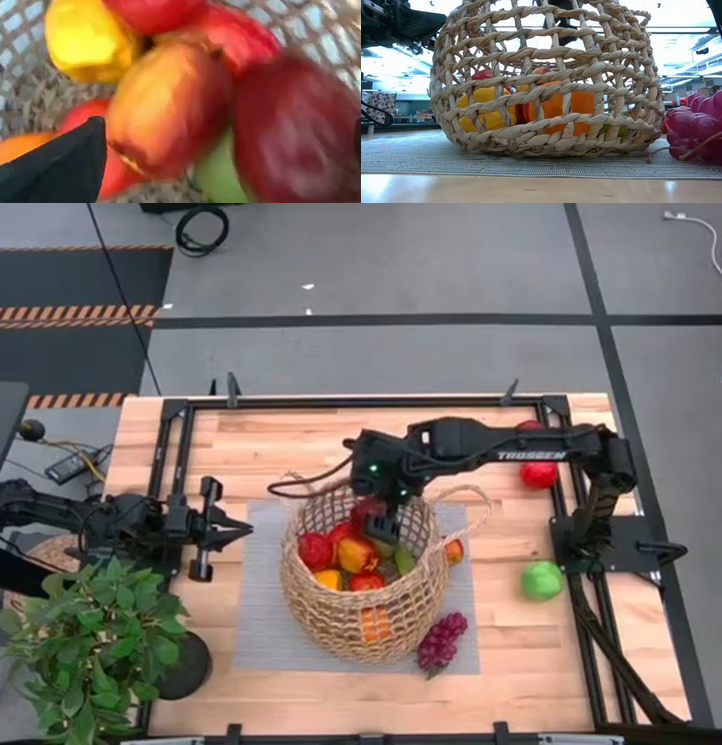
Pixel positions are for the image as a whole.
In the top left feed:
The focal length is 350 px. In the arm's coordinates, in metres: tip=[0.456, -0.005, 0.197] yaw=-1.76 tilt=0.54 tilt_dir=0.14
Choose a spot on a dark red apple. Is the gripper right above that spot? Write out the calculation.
Dark red apple: pixel (294, 133)
Spot straight below the gripper: (247, 129)
Gap right in the image ≈ 0.019 m
Gap up in the image ≈ -0.002 m
Image right, in the arm's axes = (cos(yaw), sin(yaw)) = (cos(-1.76), sin(-1.76)) = (-0.188, -0.982)
Image up, in the arm's axes = (-sin(yaw), cos(yaw)) = (0.982, -0.188)
Move = gap right × image right + gap up × image up = 0.019 × (-0.188, -0.982) + (-0.002) × (0.982, -0.188) = (-0.006, -0.018) m
Goal = tip + move = (0.456, -0.005) + (-0.006, -0.018) = (0.450, -0.023) m
Distance to move = √((-0.006)² + (-0.018)²) = 0.019 m
Lined up (within 0.02 m)? 0.019 < 0.02, so yes
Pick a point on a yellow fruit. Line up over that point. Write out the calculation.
Yellow fruit: pixel (81, 36)
Spot straight below the gripper: (247, 129)
Gap right in the image ≈ -0.122 m
Gap up in the image ≈ 0.064 m
Image right, in the arm's axes = (cos(yaw), sin(yaw)) = (cos(-1.76), sin(-1.76)) = (-0.188, -0.982)
Image up, in the arm's axes = (-sin(yaw), cos(yaw)) = (0.982, -0.188)
Move = gap right × image right + gap up × image up = -0.122 × (-0.188, -0.982) + 0.064 × (0.982, -0.188) = (0.086, 0.108) m
Goal = tip + move = (0.456, -0.005) + (0.086, 0.108) = (0.542, 0.103) m
Distance to move = √(0.086² + 0.108²) = 0.138 m
Lined up before moving (within 0.02 m)? 0.138 ≥ 0.02, so no
